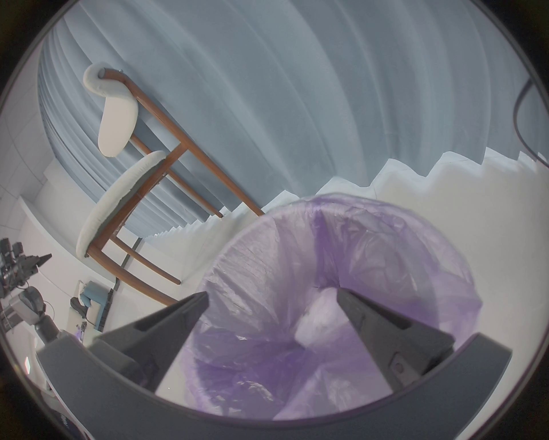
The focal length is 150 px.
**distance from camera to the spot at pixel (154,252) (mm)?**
1252 mm

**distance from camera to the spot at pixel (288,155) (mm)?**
375 mm

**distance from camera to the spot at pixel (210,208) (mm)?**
756 mm

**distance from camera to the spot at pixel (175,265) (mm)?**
817 mm

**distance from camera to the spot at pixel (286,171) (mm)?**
412 mm

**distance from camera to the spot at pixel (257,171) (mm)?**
492 mm

